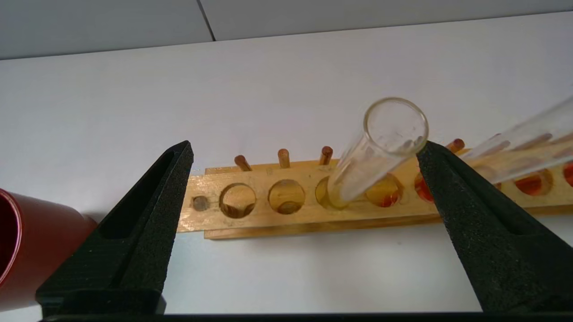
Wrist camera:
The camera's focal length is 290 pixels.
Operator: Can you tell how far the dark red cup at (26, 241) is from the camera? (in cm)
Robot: 18.0
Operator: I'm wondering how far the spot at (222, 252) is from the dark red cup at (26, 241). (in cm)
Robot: 13.6
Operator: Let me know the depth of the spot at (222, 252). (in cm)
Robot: 25.8
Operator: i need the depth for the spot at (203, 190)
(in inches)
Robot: 7.3
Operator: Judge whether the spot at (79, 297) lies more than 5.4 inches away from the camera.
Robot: Nope.
